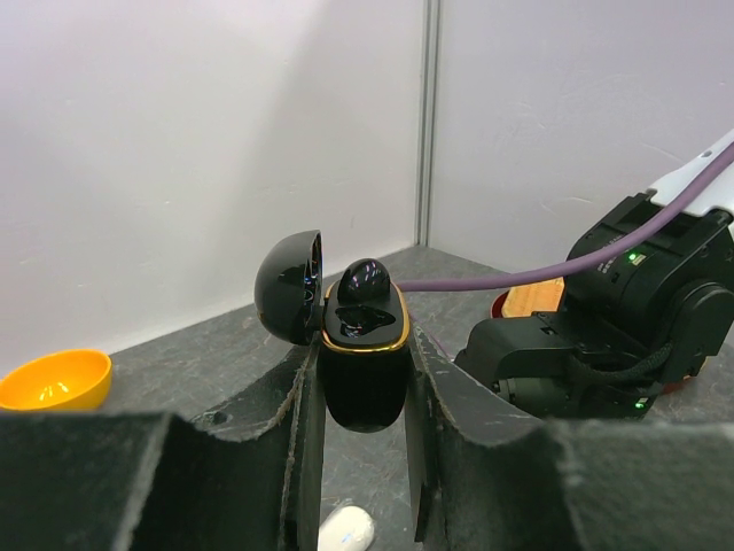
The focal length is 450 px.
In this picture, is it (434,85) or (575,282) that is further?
(434,85)

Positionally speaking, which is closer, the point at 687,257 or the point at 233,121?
the point at 687,257

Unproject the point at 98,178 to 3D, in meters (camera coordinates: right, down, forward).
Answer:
(-0.376, -0.135, 0.607)

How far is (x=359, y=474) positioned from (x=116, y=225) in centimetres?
48.6

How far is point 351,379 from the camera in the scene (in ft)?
0.363

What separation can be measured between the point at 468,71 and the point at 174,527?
100.5 centimetres

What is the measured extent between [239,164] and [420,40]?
0.489 metres

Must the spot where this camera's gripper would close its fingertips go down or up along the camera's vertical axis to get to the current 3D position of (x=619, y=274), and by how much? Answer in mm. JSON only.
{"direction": "up", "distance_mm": 20}

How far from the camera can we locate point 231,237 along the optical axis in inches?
30.41

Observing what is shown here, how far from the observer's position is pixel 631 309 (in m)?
0.233

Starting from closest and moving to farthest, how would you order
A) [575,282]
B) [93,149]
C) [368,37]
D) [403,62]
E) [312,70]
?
[575,282] → [93,149] → [312,70] → [368,37] → [403,62]

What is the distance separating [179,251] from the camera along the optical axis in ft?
2.349

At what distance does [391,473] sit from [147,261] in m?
0.486

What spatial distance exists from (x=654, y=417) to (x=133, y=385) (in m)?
0.653

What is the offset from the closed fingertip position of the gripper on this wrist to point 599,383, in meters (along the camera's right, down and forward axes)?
(0.126, 0.040, 0.096)

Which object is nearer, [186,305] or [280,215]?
[186,305]

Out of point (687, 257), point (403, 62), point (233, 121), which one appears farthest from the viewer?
point (403, 62)

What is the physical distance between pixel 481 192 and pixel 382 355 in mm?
917

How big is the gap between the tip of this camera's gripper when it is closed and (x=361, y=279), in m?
0.027

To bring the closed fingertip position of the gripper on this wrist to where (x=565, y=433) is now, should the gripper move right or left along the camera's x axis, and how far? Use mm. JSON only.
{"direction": "right", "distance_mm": 16}

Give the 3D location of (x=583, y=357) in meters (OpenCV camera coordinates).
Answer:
(0.112, 0.043, 0.240)

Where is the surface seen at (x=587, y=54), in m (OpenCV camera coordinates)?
(0.359, -0.374, 0.746)

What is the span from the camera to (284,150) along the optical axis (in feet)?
2.613

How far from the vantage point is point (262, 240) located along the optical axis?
0.817m

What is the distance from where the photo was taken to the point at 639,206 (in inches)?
10.27

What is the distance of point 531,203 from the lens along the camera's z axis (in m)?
0.892

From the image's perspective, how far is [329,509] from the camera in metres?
0.419
